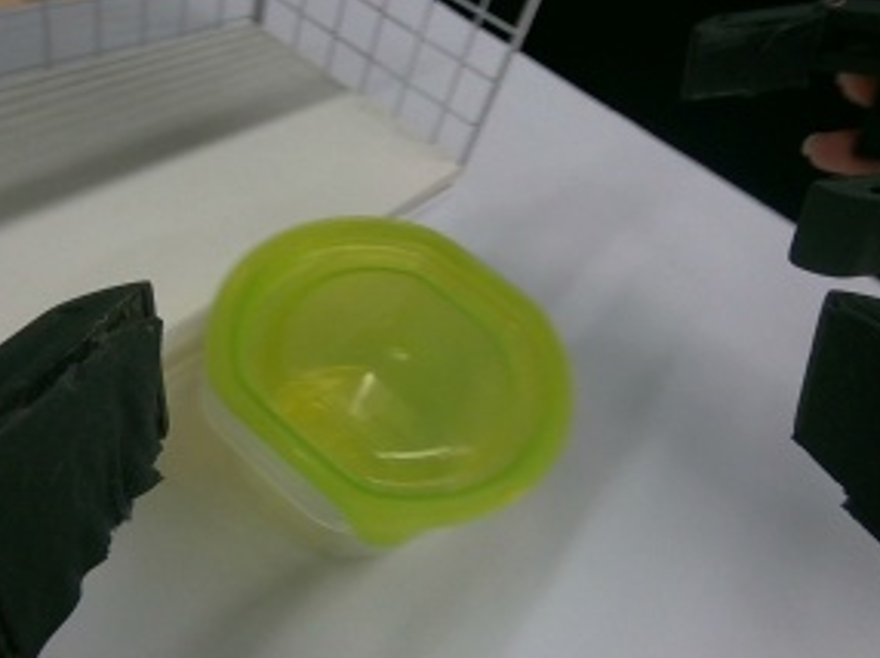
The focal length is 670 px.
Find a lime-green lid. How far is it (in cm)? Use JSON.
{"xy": [389, 367], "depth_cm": 19.7}
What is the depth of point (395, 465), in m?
0.170
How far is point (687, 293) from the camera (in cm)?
36.8
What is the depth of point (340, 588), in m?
0.200
